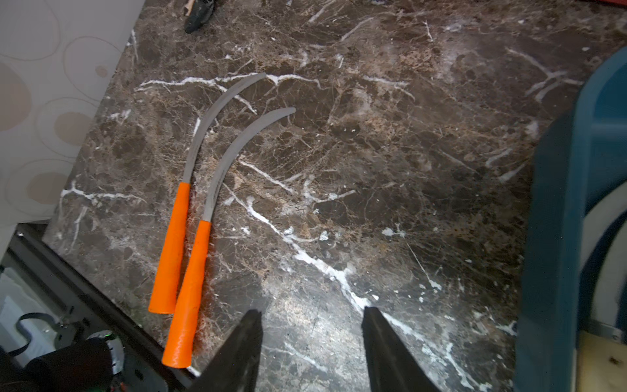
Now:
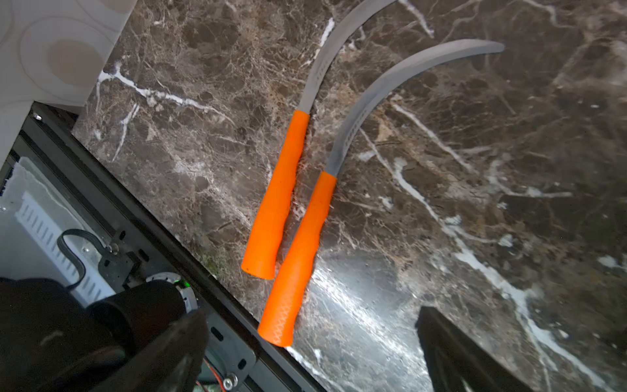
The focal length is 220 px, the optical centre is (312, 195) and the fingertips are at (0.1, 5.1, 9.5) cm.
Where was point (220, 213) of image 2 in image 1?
[141, 272]
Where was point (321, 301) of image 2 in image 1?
[214, 323]
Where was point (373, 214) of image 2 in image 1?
[239, 242]
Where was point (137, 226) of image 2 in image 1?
[83, 299]
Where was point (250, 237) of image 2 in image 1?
[154, 283]
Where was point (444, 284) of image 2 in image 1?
[292, 282]
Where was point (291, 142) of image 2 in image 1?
[179, 205]
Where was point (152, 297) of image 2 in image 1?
[78, 350]
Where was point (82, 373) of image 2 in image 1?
out of view
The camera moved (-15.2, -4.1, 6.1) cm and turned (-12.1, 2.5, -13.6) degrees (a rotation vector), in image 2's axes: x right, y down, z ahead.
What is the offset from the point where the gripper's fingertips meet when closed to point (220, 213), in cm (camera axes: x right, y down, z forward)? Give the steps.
Same point in image 1: (141, 272)
Lens distortion: small
Corrected for the turn = (141, 272) rotated by (12.1, -2.5, 13.6) degrees = (123, 182)
Shift in x = 123 - 220 = -97 px
Pixels from centre = 123 - 312 = -189 px
Depth = (focal length * move right - pixels from centre * move ahead) / shift = (220 * (-15.2) - (-189) * 6.1) / (-97) = (-3344 - (-1152.9)) / (-97) = -2191.1 / (-97) = 22.6 cm
Right of the camera = (x - centre x) * depth / focal length = (220 - 312) * 22.6 / 220 = -9.5 cm
Down from the camera = (y - centre y) * depth / focal length = (213 - 195) * 22.6 / 220 = 1.8 cm
Offset = (right, down, depth) - fingertips = (-9.5, 1.8, 22.6) - (0.1, 5.1, 9.5) = (-9.6, -3.3, 13.1) cm
Is that point where the fingertips would close? no
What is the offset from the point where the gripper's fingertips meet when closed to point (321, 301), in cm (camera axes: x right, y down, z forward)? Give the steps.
Same point in image 1: (214, 323)
Lens distortion: small
Corrected for the turn = (214, 323) rotated by (12.1, -2.5, 13.6) degrees = (190, 244)
Shift in x = 190 - 321 = -131 px
Pixels from centre = 190 - 312 = -122 px
Depth = (focal length * move right - pixels from centre * move ahead) / shift = (220 * (-15.2) - (-122) * 6.1) / (-131) = (-3344 - (-744.2)) / (-131) = -2599.8 / (-131) = 19.8 cm
Right of the camera ≈ 0.8 cm
Down from the camera ≈ 9.0 cm
Offset = (right, down, depth) - fingertips = (0.8, 9.0, 19.8) - (0.1, 5.1, 9.5) = (0.7, 3.9, 10.3) cm
Is that point where the fingertips would close? no
